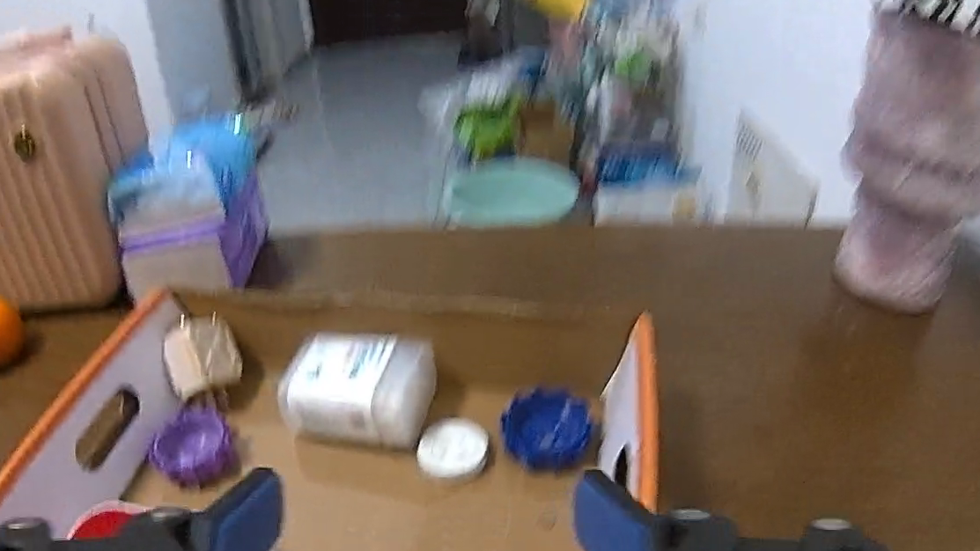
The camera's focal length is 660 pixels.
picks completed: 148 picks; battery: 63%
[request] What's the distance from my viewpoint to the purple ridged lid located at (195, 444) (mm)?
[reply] Around 386 mm.
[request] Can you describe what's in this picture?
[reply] A blurry view from a gripper shows an open box on a brown table holding a labelled container and a few small colourful items, with a pink suitcase and a cluttered room behind.
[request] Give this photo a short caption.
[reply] Small items in an orange-edged box
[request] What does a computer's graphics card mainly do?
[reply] Renders images for the display
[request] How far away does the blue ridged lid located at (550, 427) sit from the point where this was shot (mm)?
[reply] Around 373 mm.
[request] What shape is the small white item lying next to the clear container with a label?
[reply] It is round and flat, like a disc.
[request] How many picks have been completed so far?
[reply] 148 picks
